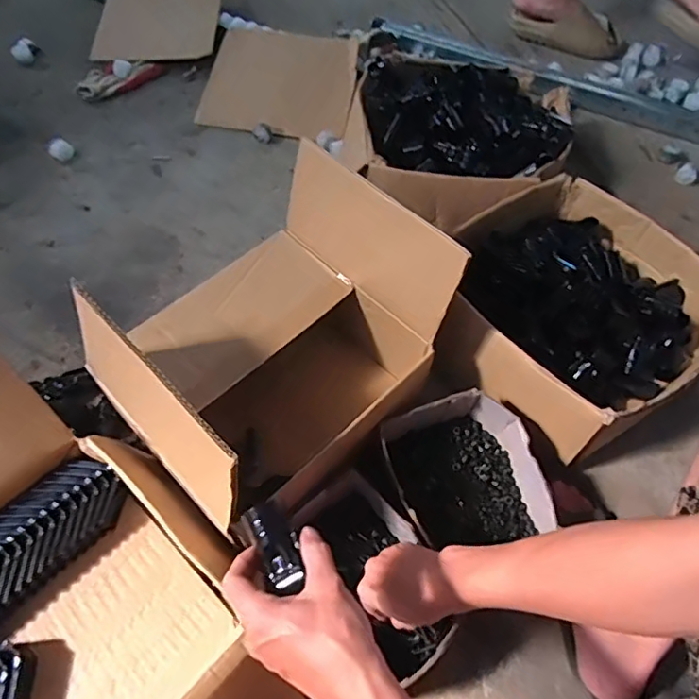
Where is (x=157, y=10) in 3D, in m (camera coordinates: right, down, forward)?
(-0.410, -0.722, 1.215)

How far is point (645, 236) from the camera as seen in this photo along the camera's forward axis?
2.698 feet

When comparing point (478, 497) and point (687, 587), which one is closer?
point (687, 587)

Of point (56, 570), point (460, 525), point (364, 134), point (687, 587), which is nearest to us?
point (687, 587)

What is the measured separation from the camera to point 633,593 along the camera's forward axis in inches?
15.00

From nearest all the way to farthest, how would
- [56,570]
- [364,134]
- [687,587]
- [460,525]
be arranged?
[687,587]
[56,570]
[460,525]
[364,134]

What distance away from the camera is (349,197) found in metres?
0.63

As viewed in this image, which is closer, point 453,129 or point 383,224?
point 383,224

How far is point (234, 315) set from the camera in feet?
2.34

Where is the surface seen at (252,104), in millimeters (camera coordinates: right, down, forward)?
(-188, -476, 1107)

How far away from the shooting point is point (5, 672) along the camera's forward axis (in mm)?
523

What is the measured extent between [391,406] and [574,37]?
40.74 inches

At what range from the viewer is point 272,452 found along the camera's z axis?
0.72 m

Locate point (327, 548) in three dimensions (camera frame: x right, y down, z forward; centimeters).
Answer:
(-1.7, 15.2, 43.6)

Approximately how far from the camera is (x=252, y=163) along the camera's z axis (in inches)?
40.92

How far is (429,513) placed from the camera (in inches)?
27.94

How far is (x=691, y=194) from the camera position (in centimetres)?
104.9

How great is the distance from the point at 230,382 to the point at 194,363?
4.7cm

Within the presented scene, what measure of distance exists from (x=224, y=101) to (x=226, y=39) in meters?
0.16

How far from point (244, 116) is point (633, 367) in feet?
2.70

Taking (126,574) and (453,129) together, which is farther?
(453,129)

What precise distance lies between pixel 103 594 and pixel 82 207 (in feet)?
2.20

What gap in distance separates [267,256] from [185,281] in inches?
8.42
